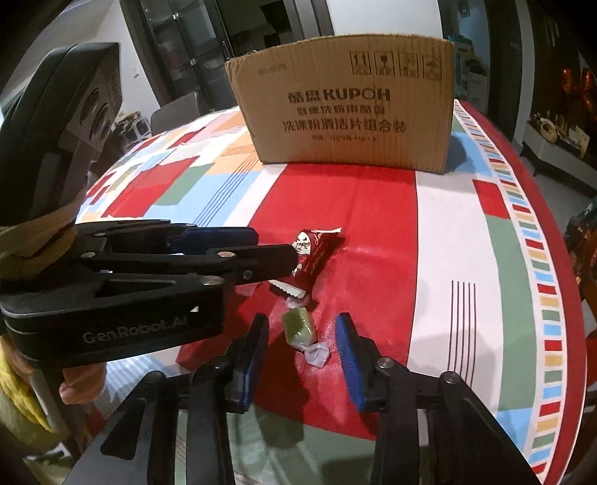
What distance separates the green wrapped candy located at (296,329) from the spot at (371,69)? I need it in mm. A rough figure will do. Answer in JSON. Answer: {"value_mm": 222}
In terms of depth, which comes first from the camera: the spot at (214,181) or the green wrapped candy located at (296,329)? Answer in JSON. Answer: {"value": "green wrapped candy located at (296,329)"}
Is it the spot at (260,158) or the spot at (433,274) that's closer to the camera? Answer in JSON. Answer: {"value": "spot at (433,274)"}
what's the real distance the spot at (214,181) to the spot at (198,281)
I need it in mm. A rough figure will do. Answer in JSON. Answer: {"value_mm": 278}
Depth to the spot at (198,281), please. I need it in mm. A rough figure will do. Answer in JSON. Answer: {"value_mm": 68}
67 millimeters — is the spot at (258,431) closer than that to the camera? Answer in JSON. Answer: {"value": false}
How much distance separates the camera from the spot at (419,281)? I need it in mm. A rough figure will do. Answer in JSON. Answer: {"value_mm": 149}
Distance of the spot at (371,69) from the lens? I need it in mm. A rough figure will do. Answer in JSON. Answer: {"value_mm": 147}
